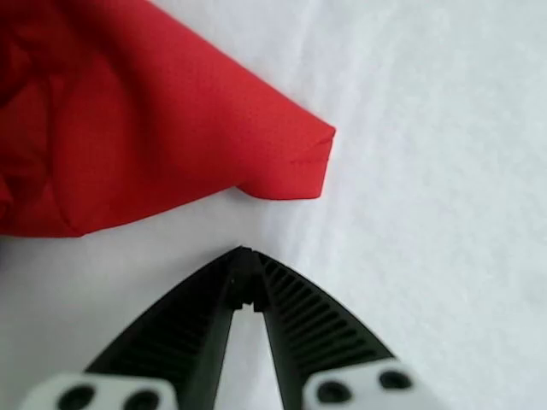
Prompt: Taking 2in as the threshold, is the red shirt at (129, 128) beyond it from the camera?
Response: Yes.

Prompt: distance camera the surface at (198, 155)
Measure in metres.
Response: ~0.114m.

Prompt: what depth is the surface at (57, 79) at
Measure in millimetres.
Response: ~115mm.

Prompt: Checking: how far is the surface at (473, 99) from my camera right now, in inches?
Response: ~4.5in.

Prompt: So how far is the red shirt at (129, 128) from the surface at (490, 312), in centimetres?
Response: ~12.8cm.

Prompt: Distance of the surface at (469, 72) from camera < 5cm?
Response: No.

